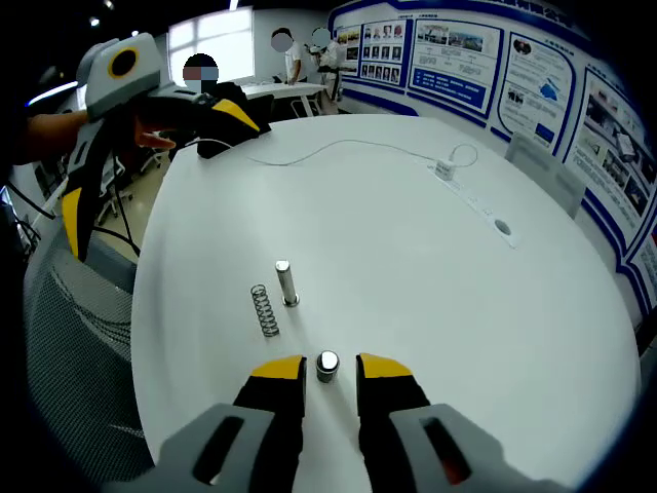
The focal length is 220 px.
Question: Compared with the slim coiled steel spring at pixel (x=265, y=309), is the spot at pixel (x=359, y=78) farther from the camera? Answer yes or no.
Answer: Yes.

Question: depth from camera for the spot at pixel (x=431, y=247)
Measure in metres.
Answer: 0.269 metres.

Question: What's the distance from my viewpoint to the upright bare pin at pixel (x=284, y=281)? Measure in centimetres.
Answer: 17.8 centimetres.

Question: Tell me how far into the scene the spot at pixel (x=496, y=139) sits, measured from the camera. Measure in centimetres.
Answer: 137.8 centimetres.

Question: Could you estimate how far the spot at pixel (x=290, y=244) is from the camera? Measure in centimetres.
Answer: 26.2 centimetres.

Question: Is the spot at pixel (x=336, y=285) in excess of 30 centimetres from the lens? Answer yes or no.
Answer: No.

